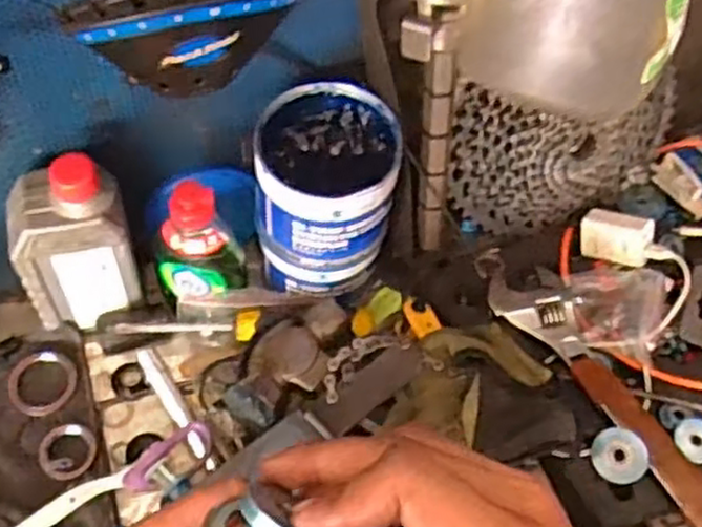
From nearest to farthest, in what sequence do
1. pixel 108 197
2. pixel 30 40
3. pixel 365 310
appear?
pixel 30 40, pixel 108 197, pixel 365 310

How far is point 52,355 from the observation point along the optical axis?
0.611 metres

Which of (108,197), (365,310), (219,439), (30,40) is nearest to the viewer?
(30,40)

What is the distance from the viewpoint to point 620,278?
0.618 metres

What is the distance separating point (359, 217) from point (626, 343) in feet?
0.741

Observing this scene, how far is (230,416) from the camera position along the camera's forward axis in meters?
0.594

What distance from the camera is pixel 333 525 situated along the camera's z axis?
0.263 meters

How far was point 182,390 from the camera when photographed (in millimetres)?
607

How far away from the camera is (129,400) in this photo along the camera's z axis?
61.6 cm

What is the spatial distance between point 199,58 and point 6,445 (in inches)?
13.03

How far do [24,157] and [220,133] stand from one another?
14.5 centimetres

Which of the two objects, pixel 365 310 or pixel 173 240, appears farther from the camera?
pixel 365 310

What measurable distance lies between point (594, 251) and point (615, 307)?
2.81 inches

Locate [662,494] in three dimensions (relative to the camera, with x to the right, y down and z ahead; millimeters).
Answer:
(208, 155, 534)

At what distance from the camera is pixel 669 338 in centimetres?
60.9

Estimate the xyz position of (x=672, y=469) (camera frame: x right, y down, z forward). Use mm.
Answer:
(216, 139, 538)

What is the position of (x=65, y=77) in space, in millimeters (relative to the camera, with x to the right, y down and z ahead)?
(-187, -122, 507)

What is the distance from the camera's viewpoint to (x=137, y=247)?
634 mm

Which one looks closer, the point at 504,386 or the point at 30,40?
the point at 30,40

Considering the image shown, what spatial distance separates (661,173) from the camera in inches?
27.28

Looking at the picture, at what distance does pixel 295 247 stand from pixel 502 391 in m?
0.177

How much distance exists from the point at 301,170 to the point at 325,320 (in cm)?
11.4

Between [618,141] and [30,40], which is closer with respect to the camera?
[30,40]
